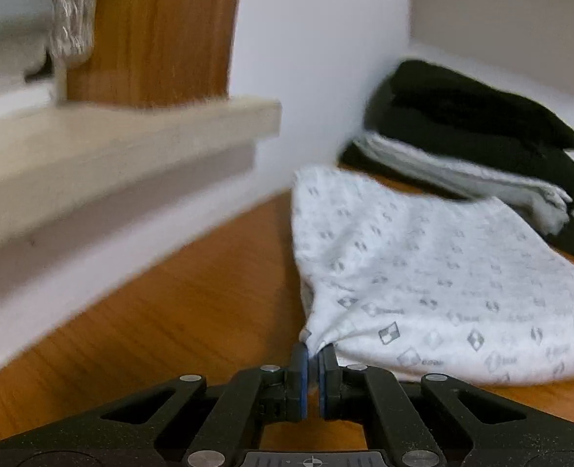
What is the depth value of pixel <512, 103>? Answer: 16.5 in
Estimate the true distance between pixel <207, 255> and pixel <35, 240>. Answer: 5.5 in
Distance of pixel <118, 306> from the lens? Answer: 8.6 in
